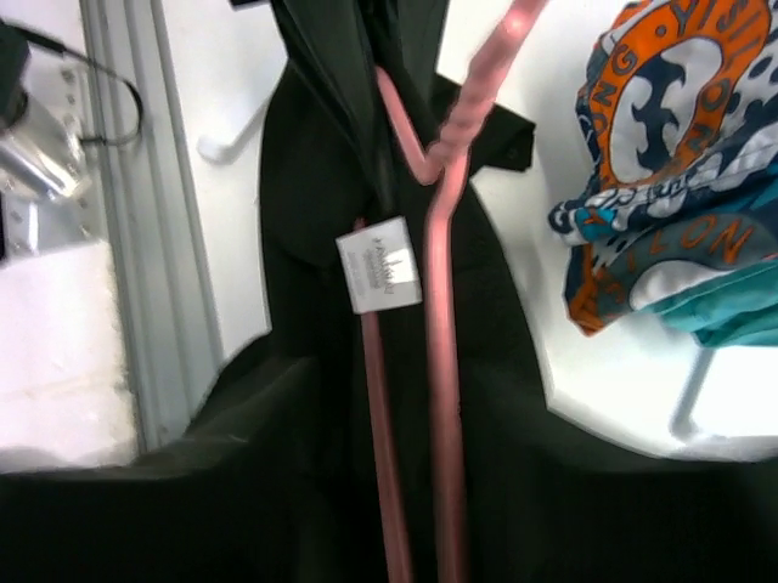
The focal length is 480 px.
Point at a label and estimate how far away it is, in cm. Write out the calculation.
Position in the image: (377, 254)
Endpoints: (369, 228), (389, 309)
Size in the image = sqrt((389 - 369)^2 + (309 - 228)^2) = 83 px
True size: about 3.0 cm
Distance from the camera = focal length * true size / size in the image = 480 * 3.0 / 83 = 17.3 cm
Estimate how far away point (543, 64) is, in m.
0.531
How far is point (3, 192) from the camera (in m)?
0.446
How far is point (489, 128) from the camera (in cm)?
49.0
